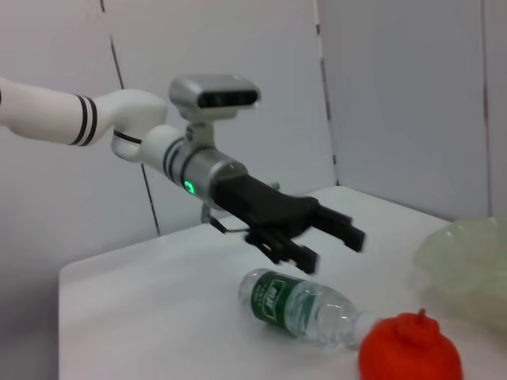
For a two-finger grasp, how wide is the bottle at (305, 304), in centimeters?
6.1
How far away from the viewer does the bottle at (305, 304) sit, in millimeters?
493
